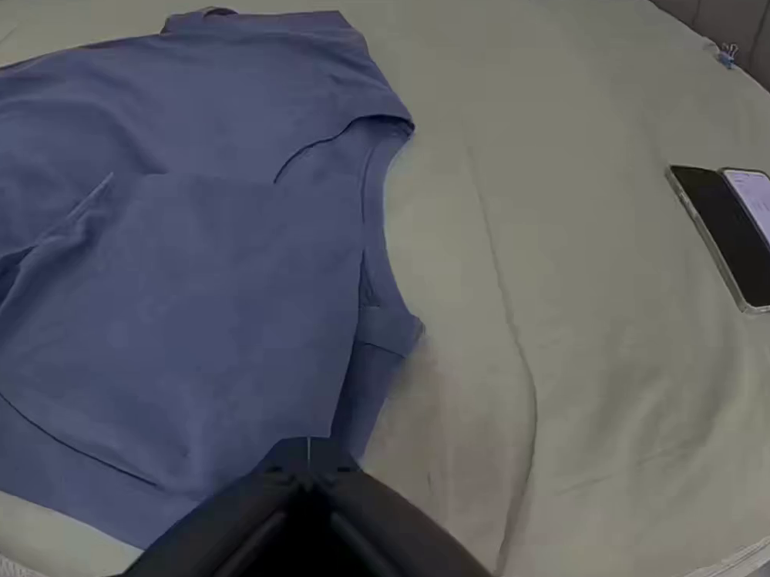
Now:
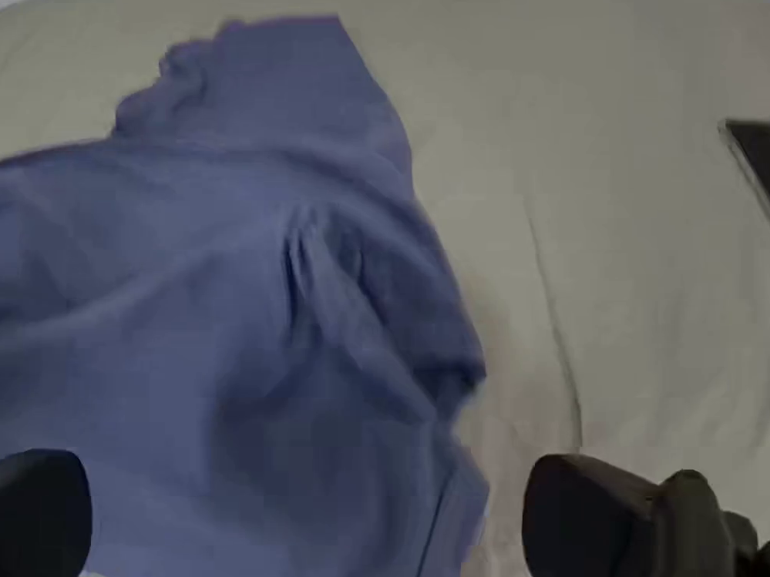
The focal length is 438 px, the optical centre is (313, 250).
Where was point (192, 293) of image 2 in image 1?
[162, 259]
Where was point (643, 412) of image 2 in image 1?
[593, 398]
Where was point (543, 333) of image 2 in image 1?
[496, 322]
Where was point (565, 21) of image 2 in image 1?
[530, 71]
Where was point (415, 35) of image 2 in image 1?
[392, 67]
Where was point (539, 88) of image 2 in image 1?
[501, 122]
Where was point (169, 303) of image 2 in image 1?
[139, 267]
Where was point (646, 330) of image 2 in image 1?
[593, 327]
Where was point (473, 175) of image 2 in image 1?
[436, 185]
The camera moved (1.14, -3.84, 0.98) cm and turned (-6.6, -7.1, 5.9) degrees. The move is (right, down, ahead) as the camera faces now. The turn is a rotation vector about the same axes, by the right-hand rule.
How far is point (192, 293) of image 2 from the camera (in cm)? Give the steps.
In image 1: (162, 259)
Lens distortion: small
With the camera's turn undone = (162, 259) rotated by (6.6, 7.1, -5.9) degrees = (219, 221)
Shift in y = 221 - 293 = -72 px
Pixels from centre = 221 - 250 = -29 px
Depth = (focal length * move down - pixels from centre * move ahead) / shift = (438 * (-3.84) - (-29) * 0.98) / (-72) = (-1681.92 - (-28.42)) / (-72) = -1653.5 / (-72) = 23.0 cm
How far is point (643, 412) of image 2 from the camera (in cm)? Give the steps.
In image 1: (593, 398)
Lens distortion: too large to triangulate
Depth: about 15.8 cm
